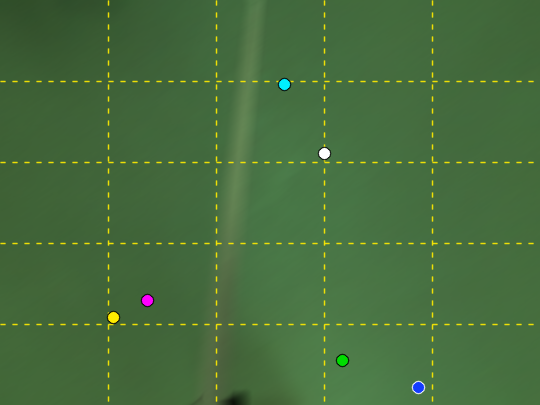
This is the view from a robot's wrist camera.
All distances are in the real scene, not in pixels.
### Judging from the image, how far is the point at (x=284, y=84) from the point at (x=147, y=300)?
Approximately 0.243m.

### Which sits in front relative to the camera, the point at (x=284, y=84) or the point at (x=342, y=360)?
The point at (x=284, y=84).

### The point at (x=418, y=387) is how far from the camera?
Approximately 0.636m.

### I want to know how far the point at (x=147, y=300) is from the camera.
Approximately 0.485m.

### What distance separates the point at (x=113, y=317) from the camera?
Approximately 0.485m.

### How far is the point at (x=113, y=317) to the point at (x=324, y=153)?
Approximately 0.260m.

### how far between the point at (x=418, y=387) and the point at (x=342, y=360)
Approximately 0.130m.

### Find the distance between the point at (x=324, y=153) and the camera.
Approximately 0.456m.

